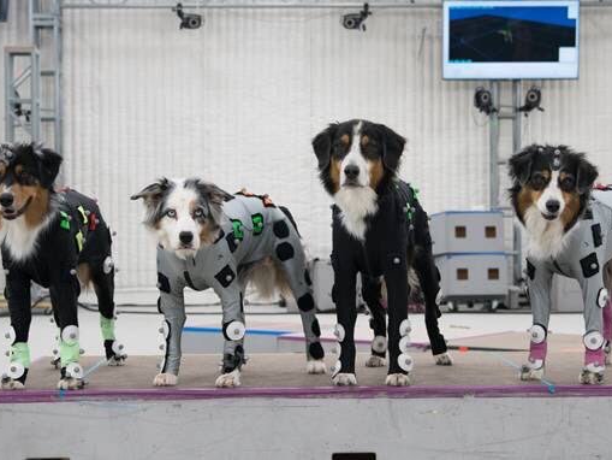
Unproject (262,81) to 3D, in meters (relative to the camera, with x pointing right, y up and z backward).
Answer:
(-0.61, 2.10, -12.56)

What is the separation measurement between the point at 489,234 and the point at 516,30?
277cm

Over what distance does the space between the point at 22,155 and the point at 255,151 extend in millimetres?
9124

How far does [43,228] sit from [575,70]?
9.69 metres

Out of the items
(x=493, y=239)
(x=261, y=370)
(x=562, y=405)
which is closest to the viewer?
(x=562, y=405)

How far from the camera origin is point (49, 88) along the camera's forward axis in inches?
494

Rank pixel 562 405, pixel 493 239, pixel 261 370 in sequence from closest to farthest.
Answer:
1. pixel 562 405
2. pixel 261 370
3. pixel 493 239

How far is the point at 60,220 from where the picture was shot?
3.61 metres

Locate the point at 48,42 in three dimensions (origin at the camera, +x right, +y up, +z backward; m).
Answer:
(-3.62, 2.63, -12.59)

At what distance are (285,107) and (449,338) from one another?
6.32 metres

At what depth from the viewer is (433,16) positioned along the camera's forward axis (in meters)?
12.6

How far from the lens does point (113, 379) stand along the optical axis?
3.77 meters

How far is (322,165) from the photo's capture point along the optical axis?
11.5 feet

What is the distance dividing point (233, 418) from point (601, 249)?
1.63 m

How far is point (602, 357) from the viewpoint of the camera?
3.52 meters

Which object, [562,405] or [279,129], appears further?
[279,129]

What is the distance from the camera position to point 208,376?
3803 mm

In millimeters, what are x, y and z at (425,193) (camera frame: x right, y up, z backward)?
(1694, 522, -12556)

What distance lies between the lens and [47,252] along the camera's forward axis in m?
3.55

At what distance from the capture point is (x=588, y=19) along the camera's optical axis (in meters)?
12.6

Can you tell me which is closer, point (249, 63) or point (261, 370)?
point (261, 370)

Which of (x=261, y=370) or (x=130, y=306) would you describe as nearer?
(x=261, y=370)

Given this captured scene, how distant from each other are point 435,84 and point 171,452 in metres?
9.86
